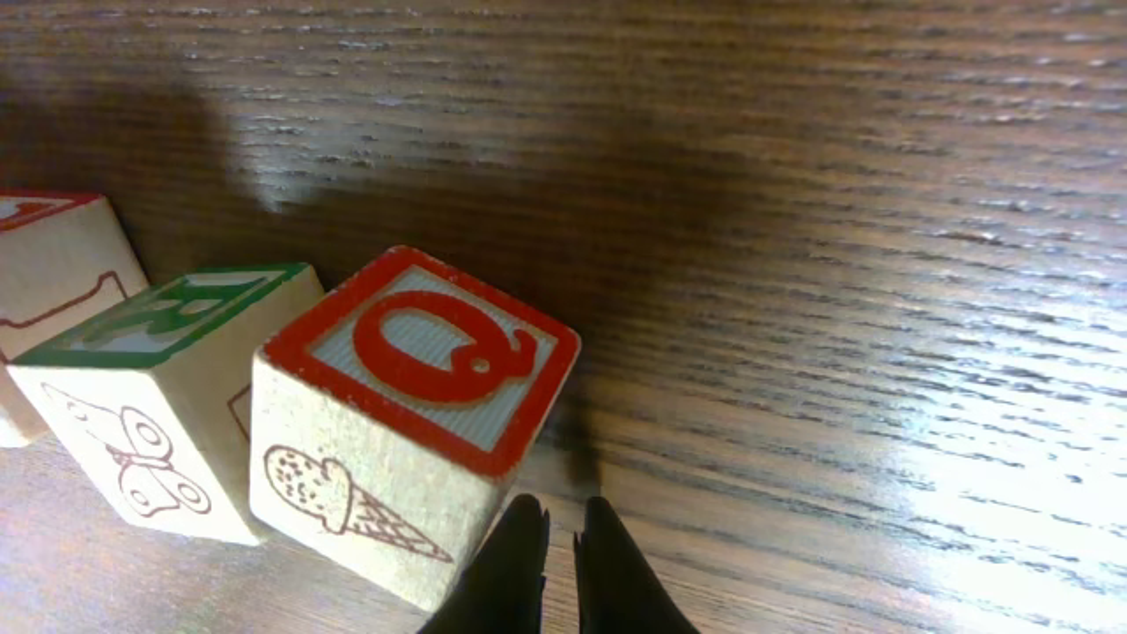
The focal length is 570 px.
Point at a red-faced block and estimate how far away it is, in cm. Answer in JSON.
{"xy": [409, 377], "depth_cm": 6.5}
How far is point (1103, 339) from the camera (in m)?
0.06
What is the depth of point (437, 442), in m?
0.06
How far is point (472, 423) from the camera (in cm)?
6.3
